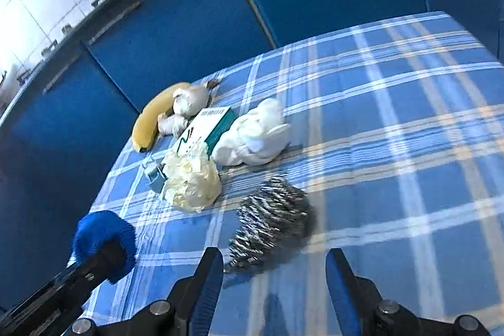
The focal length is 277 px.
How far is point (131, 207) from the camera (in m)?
0.302
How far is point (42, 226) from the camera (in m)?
0.681
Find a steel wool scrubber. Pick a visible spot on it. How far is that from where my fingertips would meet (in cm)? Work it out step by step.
Where the fingertips would meet: at (278, 259), depth ≈ 12.9 cm
Steel wool scrubber: at (274, 219), depth ≈ 16.9 cm
Forward = object depth - fingertip depth = 16.9 - 12.9 = 4.0 cm
Right of the fingertips ≈ -0.2 cm
Down from the fingertips ≈ -1.4 cm
Straight-line distance = √(forward² + right² + down²) = √(4.0² + (-0.2)² + (-1.4)²) = 4.2 cm
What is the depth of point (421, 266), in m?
0.139
